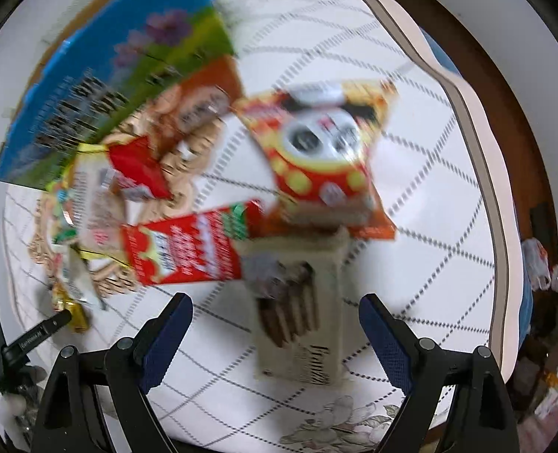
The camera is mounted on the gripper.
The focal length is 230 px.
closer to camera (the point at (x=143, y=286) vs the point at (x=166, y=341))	the point at (x=166, y=341)
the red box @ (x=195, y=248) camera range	17.4 centimeters
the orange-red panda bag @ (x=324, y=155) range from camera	10.5 centimeters
